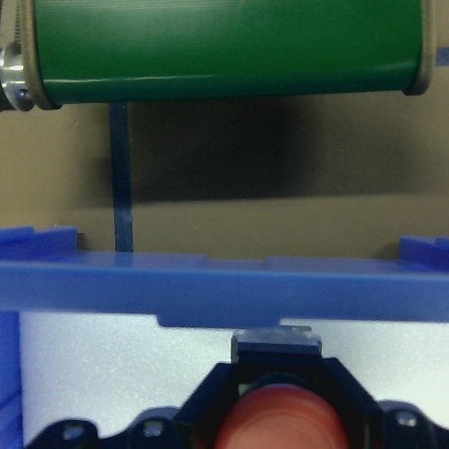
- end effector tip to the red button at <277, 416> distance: 42 mm
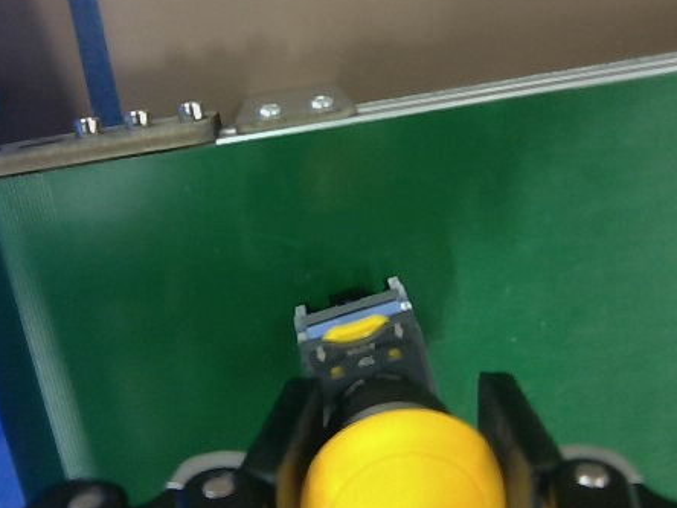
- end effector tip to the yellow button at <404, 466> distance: 37 mm
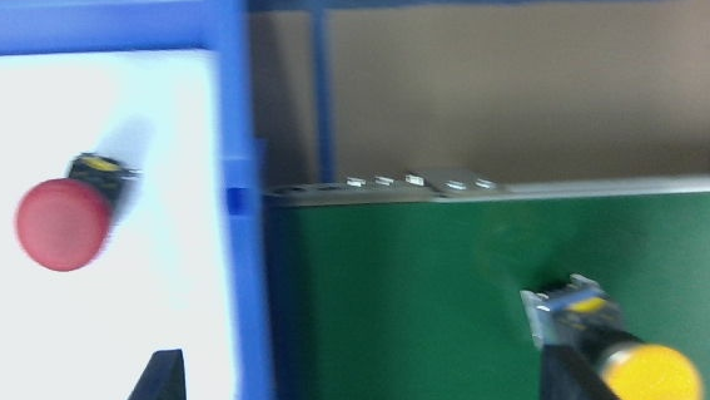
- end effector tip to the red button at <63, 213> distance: 138 mm
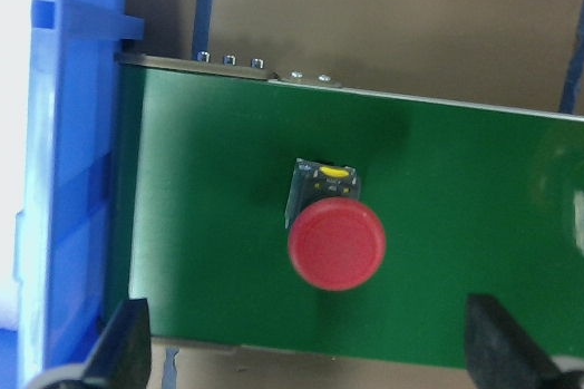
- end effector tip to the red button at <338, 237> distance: 73 mm
